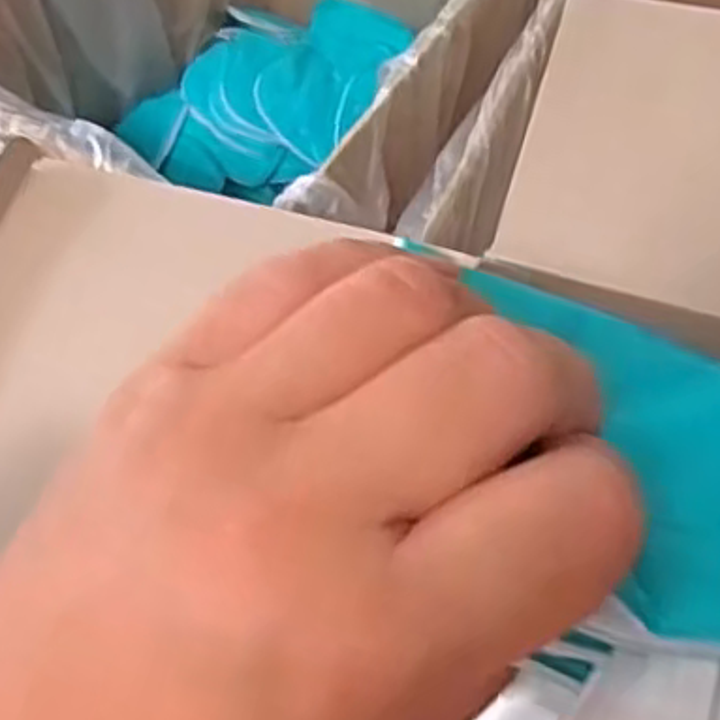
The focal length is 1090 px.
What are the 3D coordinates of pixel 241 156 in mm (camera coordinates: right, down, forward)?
(-118, -202, 1069)

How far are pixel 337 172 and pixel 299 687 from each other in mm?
546

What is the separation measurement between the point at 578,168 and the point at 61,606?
25.6 cm

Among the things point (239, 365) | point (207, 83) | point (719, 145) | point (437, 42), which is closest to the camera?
point (239, 365)

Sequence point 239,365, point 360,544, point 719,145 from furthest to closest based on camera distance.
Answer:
point 719,145 > point 239,365 > point 360,544

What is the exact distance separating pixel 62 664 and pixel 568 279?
251 mm

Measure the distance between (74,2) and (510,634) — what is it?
3.205 feet

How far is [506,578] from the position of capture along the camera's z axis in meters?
0.157

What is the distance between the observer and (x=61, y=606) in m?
0.173

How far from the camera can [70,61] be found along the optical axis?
972mm

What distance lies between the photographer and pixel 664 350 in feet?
0.831

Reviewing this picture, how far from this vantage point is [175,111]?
108.6 cm

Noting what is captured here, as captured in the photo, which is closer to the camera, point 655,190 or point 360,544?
point 360,544

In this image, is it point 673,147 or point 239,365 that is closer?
point 239,365

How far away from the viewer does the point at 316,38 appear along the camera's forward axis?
3.839 feet

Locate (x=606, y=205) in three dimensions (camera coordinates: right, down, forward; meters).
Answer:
(0.083, -0.052, 0.370)

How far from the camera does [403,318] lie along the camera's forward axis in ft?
0.576

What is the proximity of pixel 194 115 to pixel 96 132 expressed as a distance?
0.407 metres

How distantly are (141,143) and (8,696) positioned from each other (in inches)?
38.33

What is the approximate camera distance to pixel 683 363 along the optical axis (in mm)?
248

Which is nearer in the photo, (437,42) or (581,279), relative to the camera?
(581,279)

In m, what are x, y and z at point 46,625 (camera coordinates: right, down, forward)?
(-0.050, 0.042, 0.173)

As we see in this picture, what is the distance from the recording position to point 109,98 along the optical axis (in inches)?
44.11
